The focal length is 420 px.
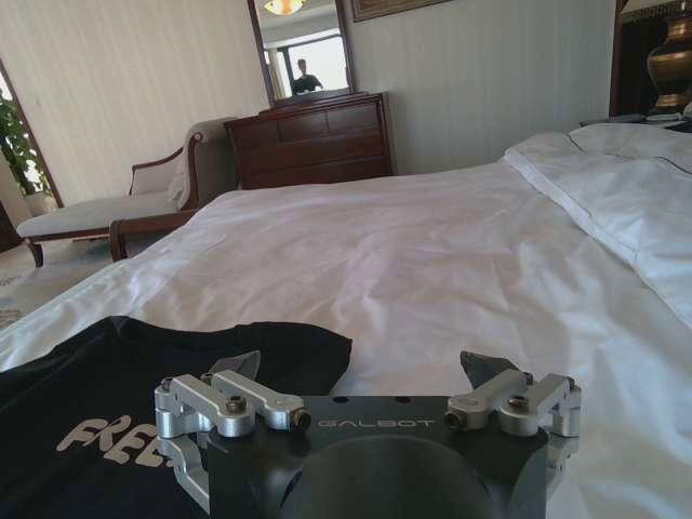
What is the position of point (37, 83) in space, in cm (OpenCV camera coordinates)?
(-271.1, -160.6, 375.0)

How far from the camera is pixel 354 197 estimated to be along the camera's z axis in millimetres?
1277

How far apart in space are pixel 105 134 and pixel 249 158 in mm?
1658

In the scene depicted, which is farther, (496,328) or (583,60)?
(583,60)

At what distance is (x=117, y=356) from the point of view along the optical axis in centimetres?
60.4

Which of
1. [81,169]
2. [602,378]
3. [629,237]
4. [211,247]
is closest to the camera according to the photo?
[602,378]

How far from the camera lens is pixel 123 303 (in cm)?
83.8

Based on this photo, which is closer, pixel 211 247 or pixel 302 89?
pixel 211 247

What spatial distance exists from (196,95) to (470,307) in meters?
3.57

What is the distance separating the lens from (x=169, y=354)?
59.9cm

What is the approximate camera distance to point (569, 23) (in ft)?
9.43

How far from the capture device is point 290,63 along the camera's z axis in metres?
3.26

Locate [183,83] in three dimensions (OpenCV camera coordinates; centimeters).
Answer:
(-131.6, -150.2, 351.9)

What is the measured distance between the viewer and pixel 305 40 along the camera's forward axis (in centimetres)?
317.2

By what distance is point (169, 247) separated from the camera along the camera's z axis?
3.813ft

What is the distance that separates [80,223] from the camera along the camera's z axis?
340.5cm

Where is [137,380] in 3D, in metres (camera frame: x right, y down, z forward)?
(-0.271, 0.156, 0.563)

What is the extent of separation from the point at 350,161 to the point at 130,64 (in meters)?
2.14

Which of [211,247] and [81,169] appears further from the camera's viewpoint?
[81,169]

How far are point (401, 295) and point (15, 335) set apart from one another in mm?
717

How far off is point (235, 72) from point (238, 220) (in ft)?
8.58

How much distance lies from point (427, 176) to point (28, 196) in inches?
197.15

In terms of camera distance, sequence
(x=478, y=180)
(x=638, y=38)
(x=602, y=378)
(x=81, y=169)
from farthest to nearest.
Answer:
(x=81, y=169)
(x=638, y=38)
(x=478, y=180)
(x=602, y=378)
